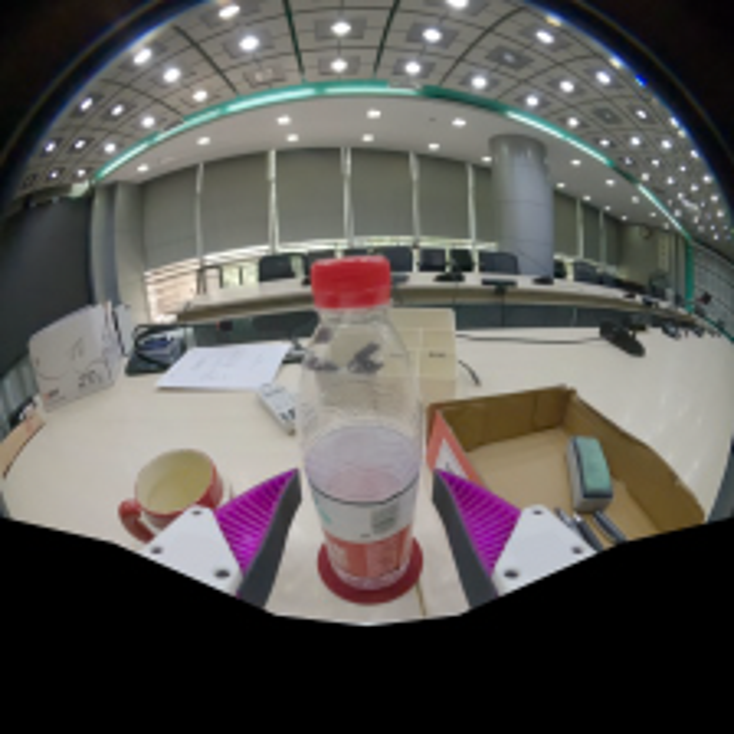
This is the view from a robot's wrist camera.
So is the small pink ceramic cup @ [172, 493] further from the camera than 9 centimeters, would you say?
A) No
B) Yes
B)
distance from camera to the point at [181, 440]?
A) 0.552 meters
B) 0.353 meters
B)
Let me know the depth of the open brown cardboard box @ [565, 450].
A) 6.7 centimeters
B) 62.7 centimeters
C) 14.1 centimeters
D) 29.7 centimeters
D)
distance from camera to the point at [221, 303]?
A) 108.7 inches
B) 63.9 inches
B)
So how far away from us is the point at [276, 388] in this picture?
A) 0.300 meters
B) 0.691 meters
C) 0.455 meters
C)
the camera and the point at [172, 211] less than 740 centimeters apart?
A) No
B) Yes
B)
